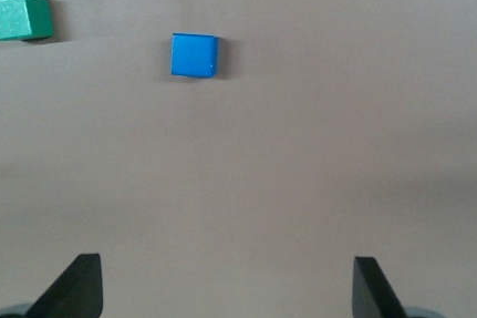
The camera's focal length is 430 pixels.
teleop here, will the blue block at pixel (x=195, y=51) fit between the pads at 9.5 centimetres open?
yes

